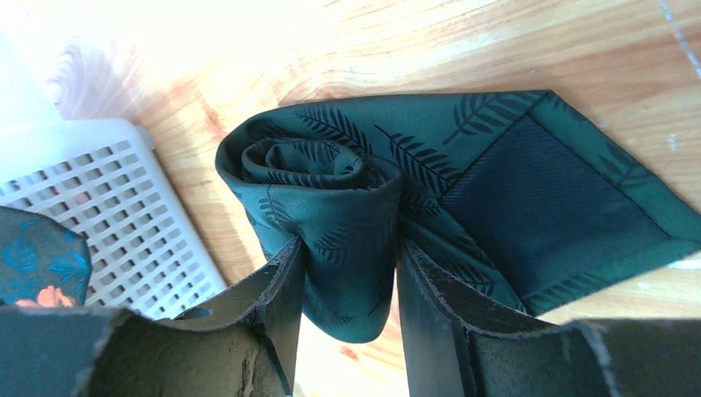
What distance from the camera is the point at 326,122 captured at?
138 mm

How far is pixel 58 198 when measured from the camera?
0.696 feet

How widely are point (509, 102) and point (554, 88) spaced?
0.011 m

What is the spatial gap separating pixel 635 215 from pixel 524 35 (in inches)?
2.18

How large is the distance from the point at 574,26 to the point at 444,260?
0.080 meters

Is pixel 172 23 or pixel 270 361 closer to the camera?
pixel 270 361

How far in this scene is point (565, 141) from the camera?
0.313 feet

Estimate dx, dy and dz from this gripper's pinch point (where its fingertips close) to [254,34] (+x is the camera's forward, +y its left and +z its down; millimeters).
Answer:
(2, 42, -89)

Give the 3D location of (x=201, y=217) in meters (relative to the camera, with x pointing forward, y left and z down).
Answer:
(0.289, 0.126, 0.012)

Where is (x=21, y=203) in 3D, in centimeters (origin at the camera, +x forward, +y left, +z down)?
(19.6, 18.6, 0.1)

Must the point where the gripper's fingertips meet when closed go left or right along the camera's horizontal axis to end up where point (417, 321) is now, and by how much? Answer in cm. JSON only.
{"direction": "right", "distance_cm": 1.8}

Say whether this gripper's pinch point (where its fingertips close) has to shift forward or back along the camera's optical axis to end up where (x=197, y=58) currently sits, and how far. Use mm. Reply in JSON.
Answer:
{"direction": "forward", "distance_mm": 35}

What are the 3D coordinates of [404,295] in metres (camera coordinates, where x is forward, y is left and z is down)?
(0.124, -0.017, 0.033)

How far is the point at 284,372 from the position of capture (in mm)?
93

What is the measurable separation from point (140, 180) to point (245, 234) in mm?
87

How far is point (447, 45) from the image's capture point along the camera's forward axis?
4.14 inches

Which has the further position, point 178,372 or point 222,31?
point 222,31

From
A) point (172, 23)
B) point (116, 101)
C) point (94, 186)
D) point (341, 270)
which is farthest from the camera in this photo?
point (116, 101)

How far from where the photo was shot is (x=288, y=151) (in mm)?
141

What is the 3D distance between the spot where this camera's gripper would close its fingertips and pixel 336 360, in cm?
15.2

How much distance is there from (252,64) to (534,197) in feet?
0.425

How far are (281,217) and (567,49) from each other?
9.7cm

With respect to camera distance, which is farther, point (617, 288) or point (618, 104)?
point (617, 288)

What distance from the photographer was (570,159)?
0.096 metres

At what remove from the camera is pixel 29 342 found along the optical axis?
32 millimetres

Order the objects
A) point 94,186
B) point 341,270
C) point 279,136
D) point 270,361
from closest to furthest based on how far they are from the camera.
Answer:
point 270,361, point 341,270, point 279,136, point 94,186

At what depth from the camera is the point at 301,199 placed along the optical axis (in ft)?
0.375
